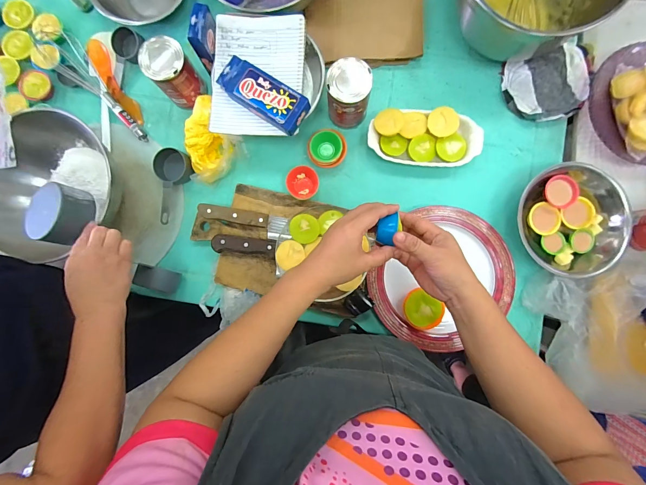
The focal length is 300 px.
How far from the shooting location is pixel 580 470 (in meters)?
0.274

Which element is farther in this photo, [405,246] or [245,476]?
[405,246]

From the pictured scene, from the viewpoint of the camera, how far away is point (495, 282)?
1.740 feet

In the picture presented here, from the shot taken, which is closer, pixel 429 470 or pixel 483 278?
pixel 429 470

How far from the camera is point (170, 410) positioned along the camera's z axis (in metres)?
0.309

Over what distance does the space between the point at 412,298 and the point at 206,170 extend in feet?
1.403

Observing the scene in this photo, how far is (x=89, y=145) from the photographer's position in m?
0.542

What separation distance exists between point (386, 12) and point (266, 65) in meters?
0.264

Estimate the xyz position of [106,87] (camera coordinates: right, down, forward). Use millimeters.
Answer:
(-412, -295, 576)

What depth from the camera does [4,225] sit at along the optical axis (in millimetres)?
514

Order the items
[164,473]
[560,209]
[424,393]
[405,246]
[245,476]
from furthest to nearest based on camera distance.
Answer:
[560,209], [405,246], [424,393], [164,473], [245,476]

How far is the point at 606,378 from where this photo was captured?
46.3 centimetres

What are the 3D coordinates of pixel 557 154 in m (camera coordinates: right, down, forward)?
(0.433, -0.163, 0.559)

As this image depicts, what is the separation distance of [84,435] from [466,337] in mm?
413

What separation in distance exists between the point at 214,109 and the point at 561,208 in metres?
0.618

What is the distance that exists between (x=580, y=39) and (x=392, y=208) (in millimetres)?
568

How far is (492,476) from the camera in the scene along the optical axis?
0.639ft

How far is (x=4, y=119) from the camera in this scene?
445mm

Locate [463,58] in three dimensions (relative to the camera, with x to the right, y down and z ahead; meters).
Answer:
(0.270, -0.352, 0.580)

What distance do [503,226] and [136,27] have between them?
77.2 cm

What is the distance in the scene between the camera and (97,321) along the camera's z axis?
366 mm

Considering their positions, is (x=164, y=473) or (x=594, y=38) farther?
(x=594, y=38)

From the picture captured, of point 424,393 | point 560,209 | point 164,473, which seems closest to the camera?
point 164,473
